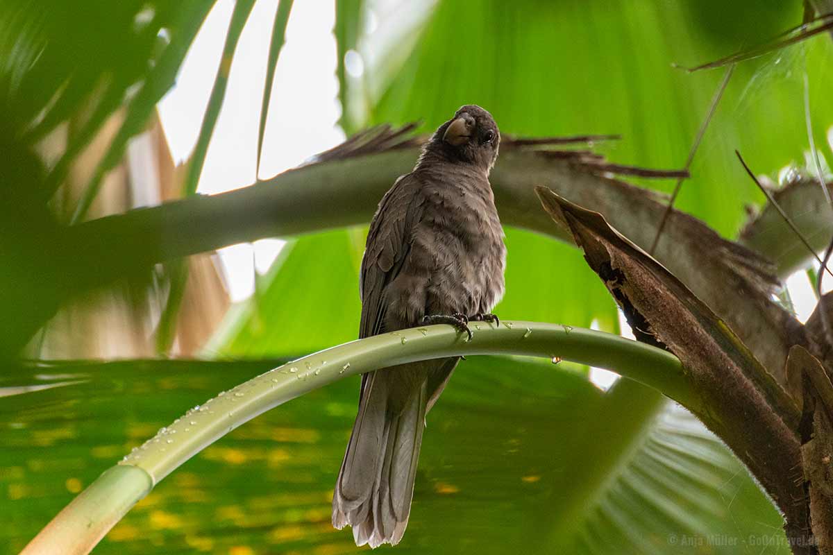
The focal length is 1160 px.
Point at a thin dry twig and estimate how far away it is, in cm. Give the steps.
Pixel: (691, 154)
Edge pixels: (650, 254), (733, 64)
Size in the image = √((733 − 650)² + (254 − 64)²) = 207 px
Actual size ≈ 16.0 cm
Distance = focal length × actual size / size in the image = 1160 × 16.0 / 207 = 89.7 cm
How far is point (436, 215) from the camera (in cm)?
98.9
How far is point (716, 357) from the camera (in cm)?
78.0
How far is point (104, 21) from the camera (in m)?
0.798
